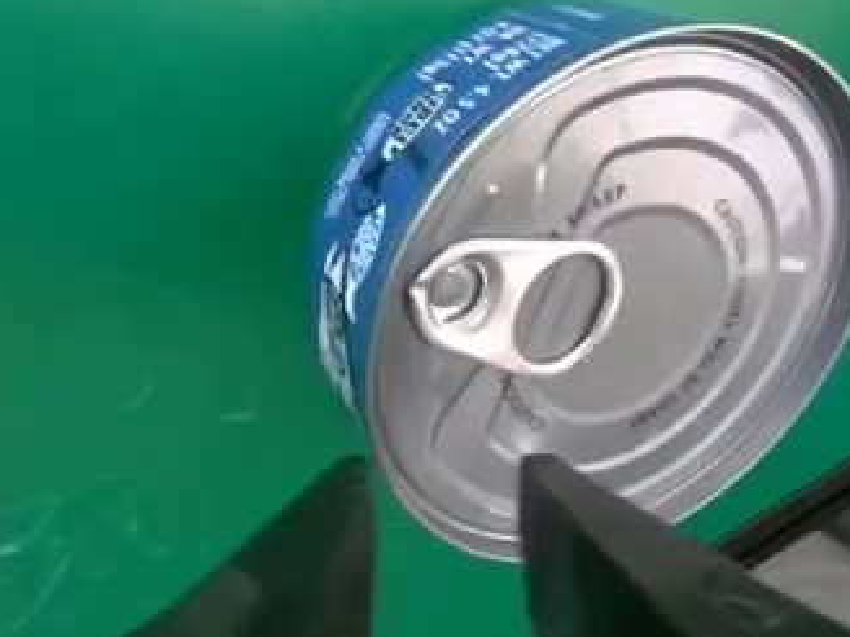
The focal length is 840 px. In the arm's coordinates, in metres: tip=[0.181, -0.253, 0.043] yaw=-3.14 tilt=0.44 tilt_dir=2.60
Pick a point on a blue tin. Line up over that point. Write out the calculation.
Blue tin: at (599, 283)
Going straight down, the gripper lands at: (422, 447)
Error right in the image ≈ 0.025 m
Error up in the image ≈ 0.020 m
Image right, in the arm's axes = (cos(yaw), sin(yaw)) = (cos(-3.14), sin(-3.14)) = (-1.000, -0.002)
Image up, in the arm's axes = (-sin(yaw), cos(yaw)) = (0.002, -1.000)
Move = error right × image right + error up × image up = 0.025 × (-1.000, -0.002) + 0.020 × (0.002, -1.000) = (-0.025, -0.020) m
Goal = tip + move = (0.181, -0.253) + (-0.025, -0.020) = (0.156, -0.273) m
Distance to move = √((-0.025)² + (-0.020)²) = 0.032 m
Lined up before the move (within 0.02 m)? 0.032 ≥ 0.02, so no
